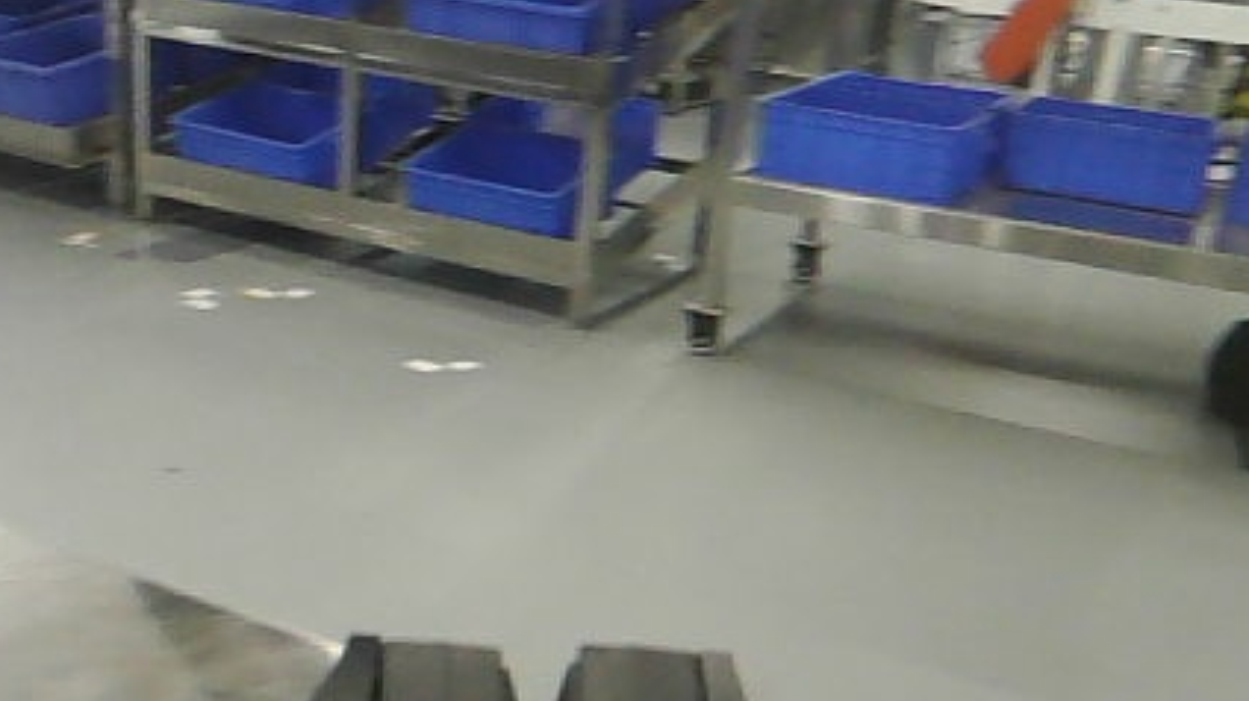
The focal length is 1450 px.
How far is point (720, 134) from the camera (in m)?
2.774
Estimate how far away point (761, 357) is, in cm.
283.6
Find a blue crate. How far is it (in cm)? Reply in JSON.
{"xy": [864, 134], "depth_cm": 264.8}
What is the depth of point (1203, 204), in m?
2.779
